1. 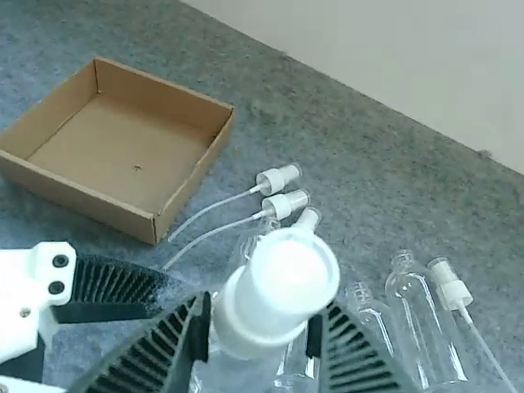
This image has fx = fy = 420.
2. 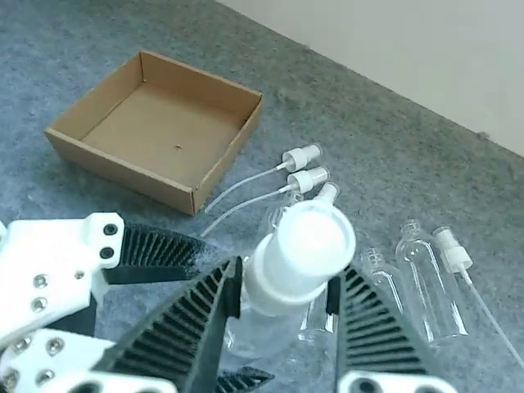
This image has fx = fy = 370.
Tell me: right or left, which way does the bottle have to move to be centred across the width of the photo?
Left.
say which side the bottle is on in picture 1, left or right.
Right.
